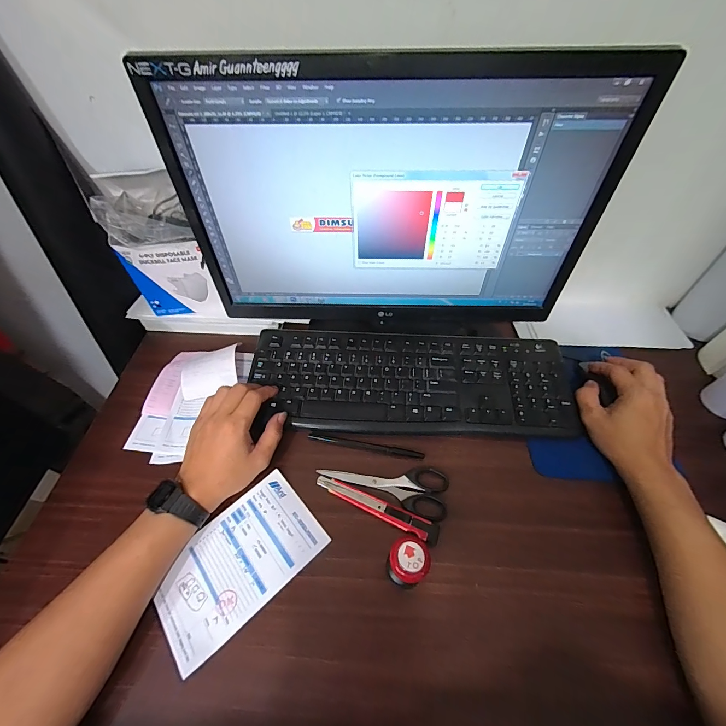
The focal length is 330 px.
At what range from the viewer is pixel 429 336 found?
0.498 metres

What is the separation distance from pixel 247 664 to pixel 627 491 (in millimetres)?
424

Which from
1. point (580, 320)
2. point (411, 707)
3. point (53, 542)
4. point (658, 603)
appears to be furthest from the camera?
point (580, 320)

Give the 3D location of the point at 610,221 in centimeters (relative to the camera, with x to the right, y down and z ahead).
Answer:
(36.5, -20.9, 48.9)

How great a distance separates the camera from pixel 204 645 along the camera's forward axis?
12.01 inches

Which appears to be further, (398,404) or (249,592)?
(398,404)

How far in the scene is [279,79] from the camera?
0.887 feet

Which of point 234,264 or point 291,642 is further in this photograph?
point 234,264

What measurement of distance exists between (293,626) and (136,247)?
0.461 metres

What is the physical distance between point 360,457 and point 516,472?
194 mm

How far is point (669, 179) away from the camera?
431mm

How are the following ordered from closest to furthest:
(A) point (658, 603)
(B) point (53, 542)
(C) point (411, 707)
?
(C) point (411, 707)
(A) point (658, 603)
(B) point (53, 542)

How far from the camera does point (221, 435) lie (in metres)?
0.360

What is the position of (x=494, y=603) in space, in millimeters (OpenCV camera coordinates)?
(127, 231, 320)

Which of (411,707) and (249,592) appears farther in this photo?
(249,592)

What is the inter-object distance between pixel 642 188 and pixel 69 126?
0.733 metres

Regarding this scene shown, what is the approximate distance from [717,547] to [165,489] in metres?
0.537

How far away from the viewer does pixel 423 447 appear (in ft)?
1.383

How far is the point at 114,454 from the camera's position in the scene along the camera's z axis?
415 mm

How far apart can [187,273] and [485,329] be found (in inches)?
17.92

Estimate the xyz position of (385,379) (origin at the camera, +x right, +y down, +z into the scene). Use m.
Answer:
(0.031, 0.022, 0.458)

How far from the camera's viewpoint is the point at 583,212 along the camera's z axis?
1.125ft

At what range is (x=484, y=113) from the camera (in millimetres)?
285
